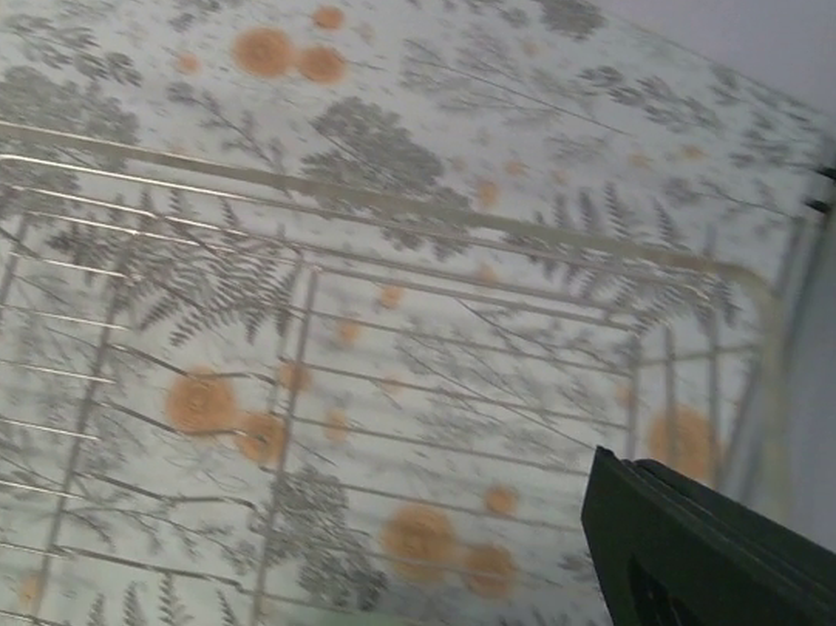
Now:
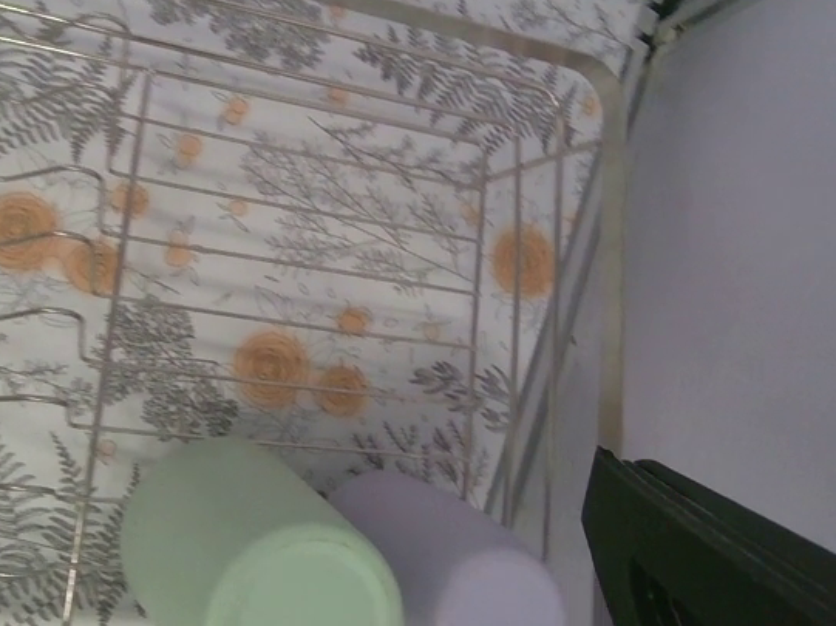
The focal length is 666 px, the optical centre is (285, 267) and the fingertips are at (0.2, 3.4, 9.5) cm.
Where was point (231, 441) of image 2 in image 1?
[378, 616]
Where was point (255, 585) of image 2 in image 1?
out of view
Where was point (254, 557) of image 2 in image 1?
out of view
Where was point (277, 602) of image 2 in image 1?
out of view
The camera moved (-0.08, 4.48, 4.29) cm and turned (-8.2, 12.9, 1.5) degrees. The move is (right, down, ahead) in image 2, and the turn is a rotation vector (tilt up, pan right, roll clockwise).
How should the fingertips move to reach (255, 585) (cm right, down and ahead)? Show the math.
In image 1: out of view, so can't triangulate
Estimated depth ≈ 18.3 cm
Right of the camera = (x − centre x) × depth ÷ focal length = (255 − 285) × 18.3 ÷ 666 = -0.8 cm
Down from the camera = (y − centre y) × depth ÷ focal length = (585 − 267) × 18.3 ÷ 666 = 8.7 cm
From the fingertips = (right, down, depth) − fingertips = (-0.8, 8.7, 18.3) − (0.2, 3.4, 9.5) = (-1.0, 5.3, 8.8) cm
Between the fingers? no
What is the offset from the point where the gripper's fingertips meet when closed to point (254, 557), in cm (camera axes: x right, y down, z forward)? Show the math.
In image 1: out of view, so can't triangulate
Estimated depth ≈ 18.5 cm
Right of the camera = (x − centre x) × depth ÷ focal length = (254 − 285) × 18.5 ÷ 666 = -0.9 cm
Down from the camera = (y − centre y) × depth ÷ focal length = (557 − 267) × 18.5 ÷ 666 = 8.1 cm
From the fingertips = (right, down, depth) − fingertips = (-0.9, 8.1, 18.5) − (0.2, 3.4, 9.5) = (-1.1, 4.7, 9.0) cm
Between the fingers? no
